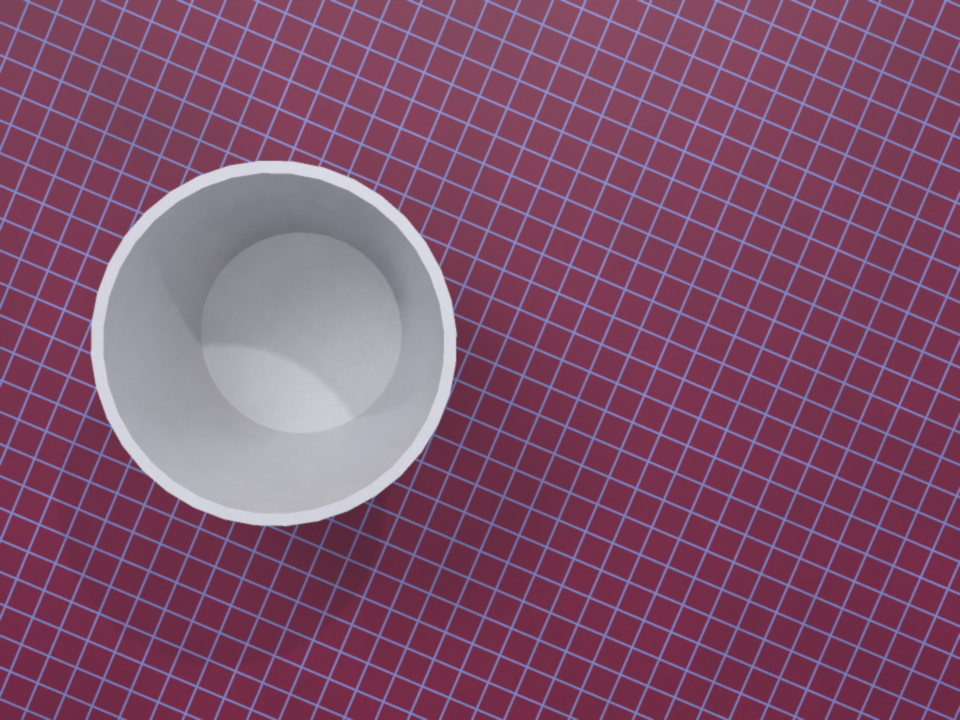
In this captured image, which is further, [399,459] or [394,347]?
[394,347]

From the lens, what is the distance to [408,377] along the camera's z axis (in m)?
0.53

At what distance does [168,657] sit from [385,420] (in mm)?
102

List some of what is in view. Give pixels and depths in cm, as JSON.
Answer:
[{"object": "cup", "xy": [273, 343], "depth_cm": 56.0}]

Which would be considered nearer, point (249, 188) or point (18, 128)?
point (249, 188)

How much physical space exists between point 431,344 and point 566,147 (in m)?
0.09

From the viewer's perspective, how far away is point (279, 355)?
560 millimetres

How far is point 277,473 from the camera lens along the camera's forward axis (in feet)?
1.71

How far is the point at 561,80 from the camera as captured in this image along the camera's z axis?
560 millimetres

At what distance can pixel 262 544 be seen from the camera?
1.859 feet

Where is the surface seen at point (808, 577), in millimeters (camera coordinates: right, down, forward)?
(94, 62, 567)

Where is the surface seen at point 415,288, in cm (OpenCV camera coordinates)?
(-1.7, -1.9, 51.5)

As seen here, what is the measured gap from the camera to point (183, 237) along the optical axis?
20.12 inches

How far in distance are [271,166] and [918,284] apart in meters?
0.20

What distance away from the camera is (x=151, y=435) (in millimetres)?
498

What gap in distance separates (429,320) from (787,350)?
0.12 metres

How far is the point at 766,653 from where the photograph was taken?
56.8cm
